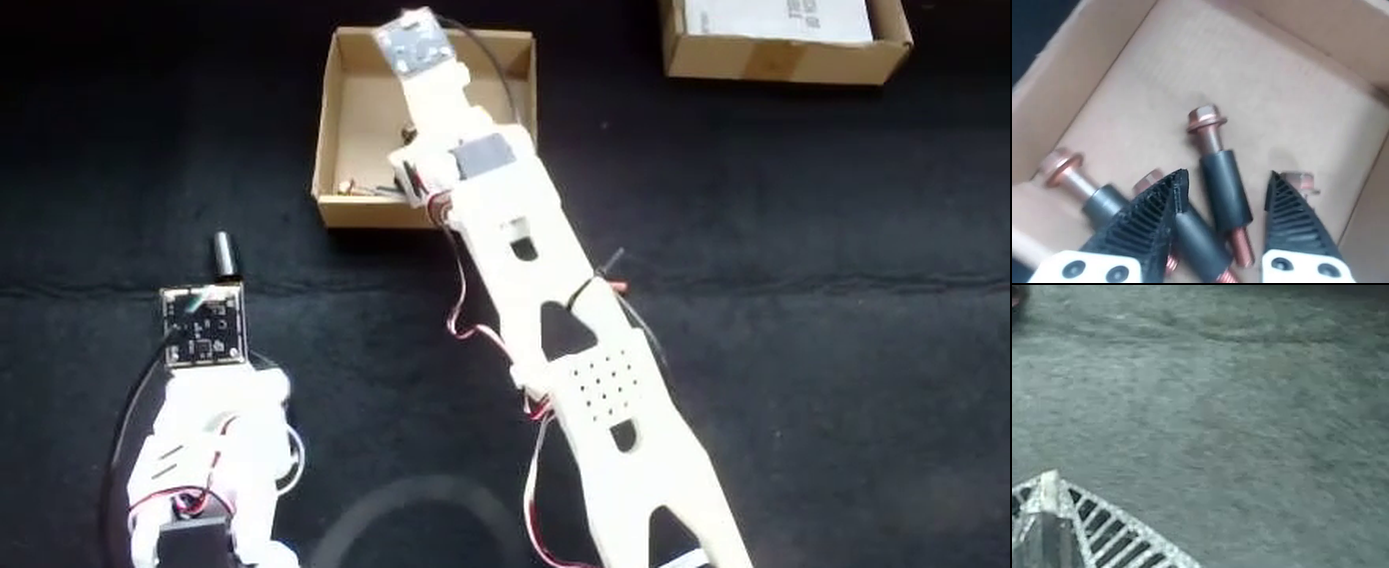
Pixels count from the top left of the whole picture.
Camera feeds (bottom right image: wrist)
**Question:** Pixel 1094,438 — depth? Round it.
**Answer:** Somewhere near 17 cm.

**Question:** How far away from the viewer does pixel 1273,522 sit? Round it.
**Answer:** 17 cm from the camera.

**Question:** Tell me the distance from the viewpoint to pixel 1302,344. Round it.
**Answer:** Estimated at 19 cm.

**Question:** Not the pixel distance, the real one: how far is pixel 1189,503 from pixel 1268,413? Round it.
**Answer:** Somewhere around 4 cm.

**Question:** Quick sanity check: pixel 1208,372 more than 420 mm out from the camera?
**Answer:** No

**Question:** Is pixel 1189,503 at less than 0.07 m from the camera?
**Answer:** No

